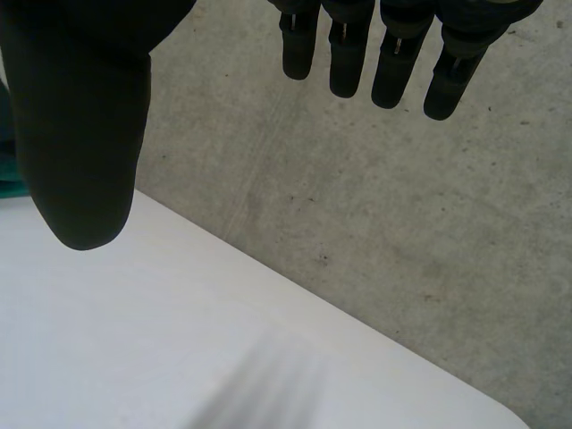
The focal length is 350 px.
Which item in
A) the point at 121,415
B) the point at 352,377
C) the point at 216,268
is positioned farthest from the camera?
the point at 216,268

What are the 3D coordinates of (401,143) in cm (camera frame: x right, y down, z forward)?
(21.4, -12.3, 63.2)

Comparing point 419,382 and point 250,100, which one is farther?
point 250,100

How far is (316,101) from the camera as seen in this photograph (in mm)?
672

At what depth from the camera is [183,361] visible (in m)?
0.38

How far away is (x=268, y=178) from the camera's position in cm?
71.9

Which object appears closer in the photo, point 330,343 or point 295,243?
point 330,343

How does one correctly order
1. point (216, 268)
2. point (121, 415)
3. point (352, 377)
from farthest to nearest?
point (216, 268) → point (352, 377) → point (121, 415)

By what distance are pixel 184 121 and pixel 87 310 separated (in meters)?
0.49

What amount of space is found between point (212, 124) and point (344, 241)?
36.7 centimetres

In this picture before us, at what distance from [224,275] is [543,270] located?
537 mm

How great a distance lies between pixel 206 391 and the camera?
0.35 meters

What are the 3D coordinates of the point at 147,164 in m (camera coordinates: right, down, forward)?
(-0.312, -0.109, 0.807)

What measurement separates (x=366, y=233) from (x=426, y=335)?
0.22 metres

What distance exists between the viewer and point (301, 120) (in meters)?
0.69

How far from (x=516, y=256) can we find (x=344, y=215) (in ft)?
0.98

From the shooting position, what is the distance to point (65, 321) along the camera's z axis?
1.181ft

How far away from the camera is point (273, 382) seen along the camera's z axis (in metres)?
0.41

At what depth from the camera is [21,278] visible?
1.278 feet

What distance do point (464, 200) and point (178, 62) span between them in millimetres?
637

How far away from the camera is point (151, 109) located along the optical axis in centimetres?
78.8

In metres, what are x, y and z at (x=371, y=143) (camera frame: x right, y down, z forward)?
(0.163, -0.126, 0.649)

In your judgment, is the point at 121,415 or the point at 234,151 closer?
the point at 121,415
